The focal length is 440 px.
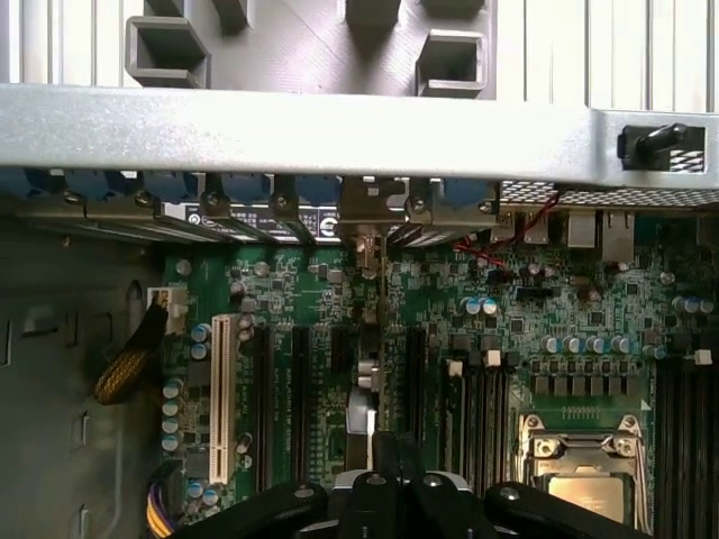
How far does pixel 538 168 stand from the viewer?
93 millimetres

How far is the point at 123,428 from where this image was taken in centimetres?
20.9

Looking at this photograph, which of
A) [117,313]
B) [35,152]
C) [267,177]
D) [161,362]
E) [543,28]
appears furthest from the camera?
[543,28]

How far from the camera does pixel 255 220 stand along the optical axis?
0.485 feet

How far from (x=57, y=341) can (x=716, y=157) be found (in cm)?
20.6

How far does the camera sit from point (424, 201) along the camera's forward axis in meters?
0.131

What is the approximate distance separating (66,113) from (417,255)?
0.595 feet

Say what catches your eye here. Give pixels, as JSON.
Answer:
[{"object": "gpu", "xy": [365, 338]}]

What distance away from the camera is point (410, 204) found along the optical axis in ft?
0.434

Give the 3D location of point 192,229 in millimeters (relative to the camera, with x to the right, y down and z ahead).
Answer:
(-64, -17, 170)

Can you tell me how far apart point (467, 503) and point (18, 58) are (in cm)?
32.4

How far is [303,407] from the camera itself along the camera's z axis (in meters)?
0.237

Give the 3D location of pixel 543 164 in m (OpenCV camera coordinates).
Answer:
(0.039, -0.023, 0.093)

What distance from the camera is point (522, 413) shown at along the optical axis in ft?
0.798

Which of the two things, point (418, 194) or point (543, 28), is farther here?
point (543, 28)

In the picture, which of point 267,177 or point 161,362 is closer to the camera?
point 267,177

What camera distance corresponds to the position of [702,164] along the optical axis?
0.095 metres

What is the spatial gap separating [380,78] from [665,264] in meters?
0.196
